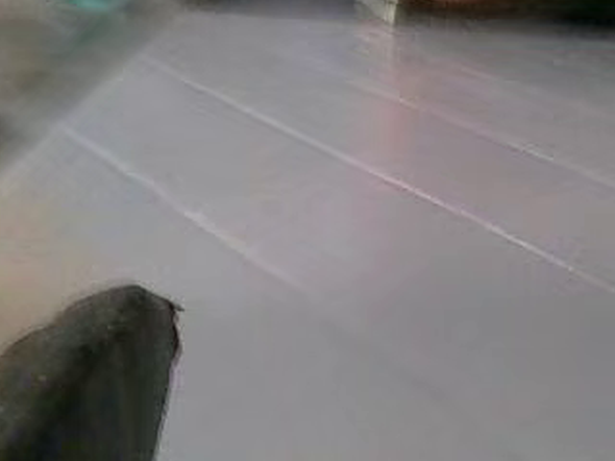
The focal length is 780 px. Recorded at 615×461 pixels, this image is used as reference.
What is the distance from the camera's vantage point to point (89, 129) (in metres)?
0.45

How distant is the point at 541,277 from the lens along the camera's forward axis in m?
0.32

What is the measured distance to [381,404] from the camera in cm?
24.1

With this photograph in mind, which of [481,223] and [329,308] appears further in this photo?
[481,223]

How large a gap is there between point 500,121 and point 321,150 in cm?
13.8

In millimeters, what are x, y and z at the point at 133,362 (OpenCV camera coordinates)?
(-19, 15, 88)

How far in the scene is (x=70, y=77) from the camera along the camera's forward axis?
536 mm

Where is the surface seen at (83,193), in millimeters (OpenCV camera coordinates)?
(-103, -17, 373)

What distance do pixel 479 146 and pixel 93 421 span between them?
0.41 metres

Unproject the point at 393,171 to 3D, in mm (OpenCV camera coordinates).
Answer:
(46, -31, 418)

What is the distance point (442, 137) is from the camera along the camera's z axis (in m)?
0.47

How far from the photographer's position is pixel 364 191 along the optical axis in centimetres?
39.2

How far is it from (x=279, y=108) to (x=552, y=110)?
19.1 cm

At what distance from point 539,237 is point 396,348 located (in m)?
0.12

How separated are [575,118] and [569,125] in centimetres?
1.8

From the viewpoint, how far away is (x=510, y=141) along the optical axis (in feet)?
1.56

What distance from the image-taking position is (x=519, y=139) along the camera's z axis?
47.8 centimetres

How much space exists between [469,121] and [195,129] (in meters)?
0.17

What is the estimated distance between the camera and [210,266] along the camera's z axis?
1.033ft
